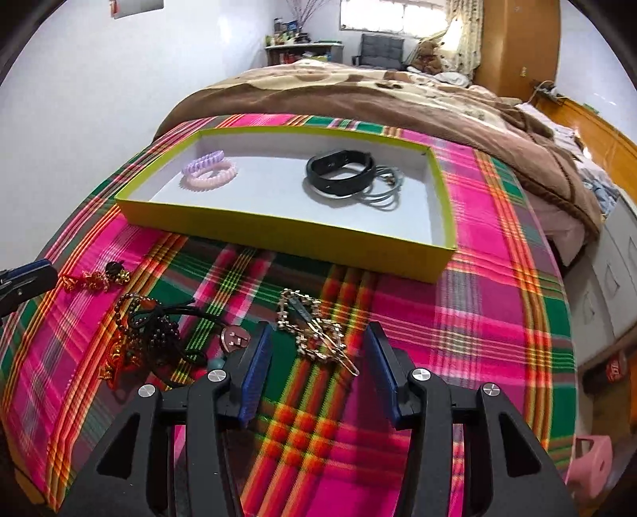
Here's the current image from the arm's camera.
**Question:** How far from the camera would you say the point at (443,287) is in centimeters? No need to be exact.
**Answer:** 14

**Question:** Give the depth of the point at (422,336) relative to the camera. (in centimeters) No need to be exact.
**Answer:** 12

**Question:** Depth of the point at (288,294) from the viewer in centimeters? No need to be exact.
**Answer:** 14

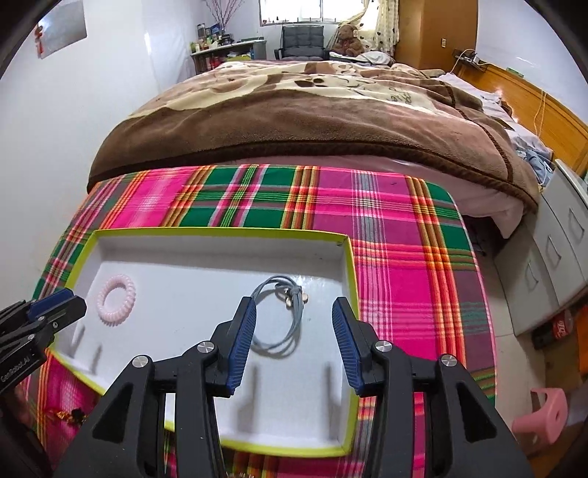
**Question:** How far from the camera would you say the point at (289,323) is in centimeters? No need to be exact.
**Answer:** 16

**Question:** Give the depth of the point at (344,233) relative to the camera. (in centimeters) No need to be exact.
**Answer:** 21

**Question:** Depth of the point at (340,165) from the viewer in centimeters? No need to be exact.
**Answer:** 51

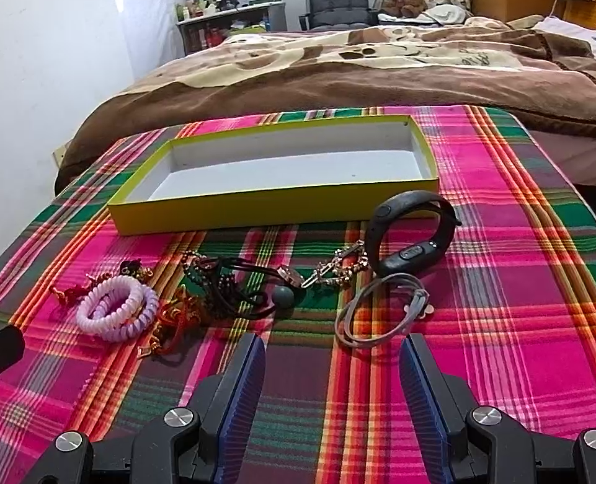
**Question:** How far from the camera would you say the point at (268,366) is in centimeters? No need to be exact.
**Answer:** 20

**Question:** Give the depth of the point at (60,187) relative to the camera. (in centimeters) No need to be exact.
**Answer:** 94

**Question:** Depth of the point at (55,16) from the viewer in centimeters? No need to be exact.
**Answer:** 134

